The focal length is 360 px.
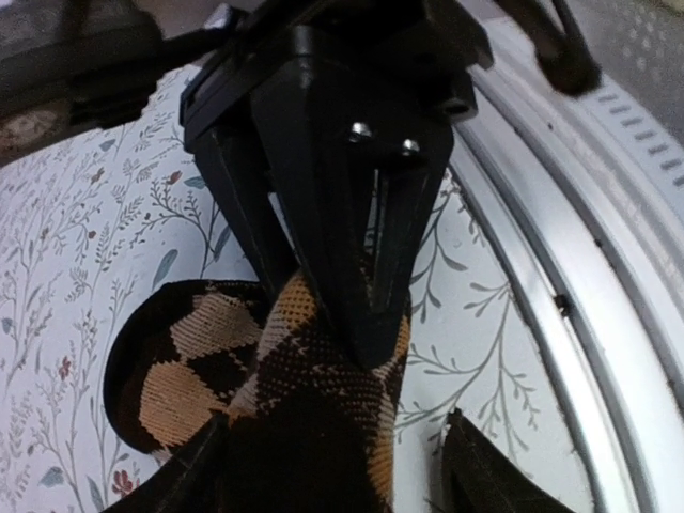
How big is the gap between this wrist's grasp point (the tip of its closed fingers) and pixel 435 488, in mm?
40

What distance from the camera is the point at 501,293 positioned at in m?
0.126

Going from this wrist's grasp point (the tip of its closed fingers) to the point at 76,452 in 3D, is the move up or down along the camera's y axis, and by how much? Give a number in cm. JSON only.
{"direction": "down", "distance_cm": 5.4}

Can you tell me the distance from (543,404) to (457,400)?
0.030 m

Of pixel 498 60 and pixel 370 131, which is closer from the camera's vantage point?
pixel 370 131

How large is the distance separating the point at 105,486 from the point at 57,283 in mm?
157

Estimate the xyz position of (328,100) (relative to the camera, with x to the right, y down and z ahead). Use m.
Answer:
(-0.002, -0.033, 0.076)

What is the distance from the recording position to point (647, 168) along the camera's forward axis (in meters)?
0.128

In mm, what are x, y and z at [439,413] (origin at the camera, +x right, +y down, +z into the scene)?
(34, 54, 111)

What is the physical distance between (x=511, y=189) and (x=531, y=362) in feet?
0.250

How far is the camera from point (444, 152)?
111 mm

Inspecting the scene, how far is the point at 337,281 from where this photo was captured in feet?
0.287

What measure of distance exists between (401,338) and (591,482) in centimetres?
8.3

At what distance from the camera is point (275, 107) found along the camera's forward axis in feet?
0.256

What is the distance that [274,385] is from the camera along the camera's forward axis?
3.26 inches

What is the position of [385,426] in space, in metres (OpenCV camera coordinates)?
(0.011, 0.042, 0.081)

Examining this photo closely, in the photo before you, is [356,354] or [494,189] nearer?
[356,354]

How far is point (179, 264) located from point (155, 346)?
64mm

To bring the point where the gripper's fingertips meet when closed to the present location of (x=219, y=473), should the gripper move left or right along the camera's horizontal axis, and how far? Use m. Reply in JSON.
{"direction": "left", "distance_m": 0.033}

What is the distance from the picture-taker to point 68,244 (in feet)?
0.760

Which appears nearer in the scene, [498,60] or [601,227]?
[601,227]

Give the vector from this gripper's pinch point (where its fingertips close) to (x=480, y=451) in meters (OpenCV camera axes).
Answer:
(0.033, -0.005, -0.022)

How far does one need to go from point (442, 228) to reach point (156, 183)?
0.192m

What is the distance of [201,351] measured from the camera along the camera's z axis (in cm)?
12.6

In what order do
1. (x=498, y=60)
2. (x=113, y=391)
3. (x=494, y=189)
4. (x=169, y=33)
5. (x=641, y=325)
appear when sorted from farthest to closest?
(x=498, y=60) → (x=494, y=189) → (x=113, y=391) → (x=641, y=325) → (x=169, y=33)

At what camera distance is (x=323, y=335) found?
3.51 inches

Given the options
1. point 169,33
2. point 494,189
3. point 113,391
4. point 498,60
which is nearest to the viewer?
point 169,33
